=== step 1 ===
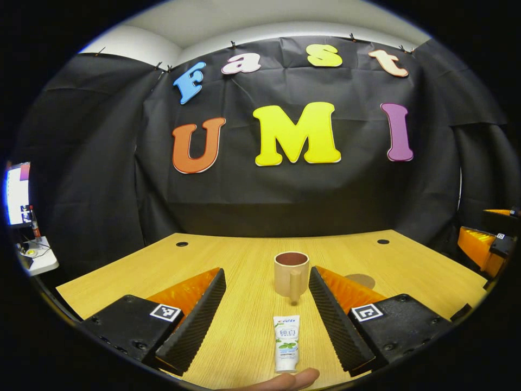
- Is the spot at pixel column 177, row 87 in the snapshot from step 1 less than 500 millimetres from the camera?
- nope
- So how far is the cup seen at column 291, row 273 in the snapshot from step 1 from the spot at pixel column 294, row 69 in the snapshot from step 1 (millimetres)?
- about 933 millimetres
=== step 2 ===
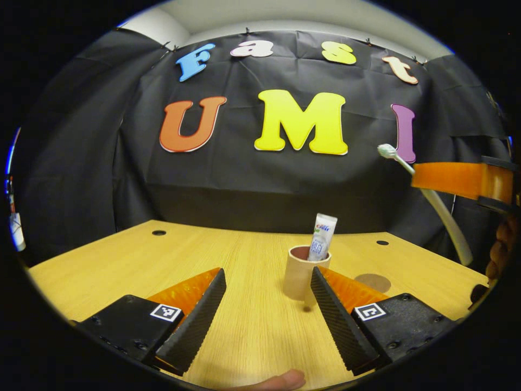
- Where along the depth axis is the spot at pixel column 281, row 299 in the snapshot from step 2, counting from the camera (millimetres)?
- about 245 millimetres
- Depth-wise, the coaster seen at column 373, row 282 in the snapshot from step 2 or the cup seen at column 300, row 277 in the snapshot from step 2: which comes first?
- the cup
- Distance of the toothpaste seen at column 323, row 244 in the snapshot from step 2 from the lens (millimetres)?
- about 256 millimetres
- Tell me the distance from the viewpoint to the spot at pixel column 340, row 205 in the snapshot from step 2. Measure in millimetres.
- about 596 millimetres
